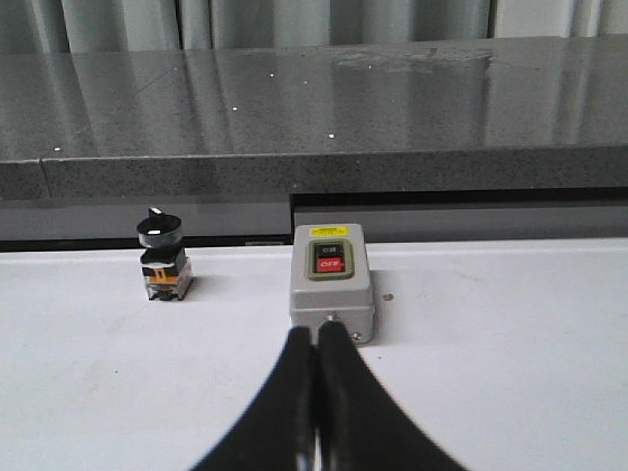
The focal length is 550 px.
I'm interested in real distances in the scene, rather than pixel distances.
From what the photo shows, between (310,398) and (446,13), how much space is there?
1.13m

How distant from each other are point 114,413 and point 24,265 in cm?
24.3

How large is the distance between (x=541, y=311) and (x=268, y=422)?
1.325ft

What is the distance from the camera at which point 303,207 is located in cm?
53.1

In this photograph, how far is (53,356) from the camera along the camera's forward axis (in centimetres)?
40.8

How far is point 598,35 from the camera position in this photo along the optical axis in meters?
1.05

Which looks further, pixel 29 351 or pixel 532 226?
pixel 532 226

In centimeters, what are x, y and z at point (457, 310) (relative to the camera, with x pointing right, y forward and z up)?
(11.3, 44.0, -5.9)

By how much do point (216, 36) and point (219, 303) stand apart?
0.76m

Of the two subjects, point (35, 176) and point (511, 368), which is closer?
point (511, 368)

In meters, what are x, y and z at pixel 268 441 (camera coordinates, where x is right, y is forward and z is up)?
(-0.006, 0.073, -0.027)

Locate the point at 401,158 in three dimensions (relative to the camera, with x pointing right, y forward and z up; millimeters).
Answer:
(78, 491, 69)

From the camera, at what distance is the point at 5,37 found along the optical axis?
3.636 ft

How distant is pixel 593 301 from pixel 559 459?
17.3 centimetres

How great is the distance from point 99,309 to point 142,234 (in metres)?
0.08

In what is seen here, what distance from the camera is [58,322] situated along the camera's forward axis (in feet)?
1.46

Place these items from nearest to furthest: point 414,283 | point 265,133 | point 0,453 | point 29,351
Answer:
point 0,453, point 29,351, point 414,283, point 265,133

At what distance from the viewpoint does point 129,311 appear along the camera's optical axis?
45.5cm

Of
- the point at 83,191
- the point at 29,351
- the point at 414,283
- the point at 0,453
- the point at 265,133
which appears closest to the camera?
the point at 0,453

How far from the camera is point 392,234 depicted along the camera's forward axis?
21.44 inches

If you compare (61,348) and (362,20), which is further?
(362,20)

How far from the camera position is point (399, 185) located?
0.50 meters

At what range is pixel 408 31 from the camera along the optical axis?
3.518 feet
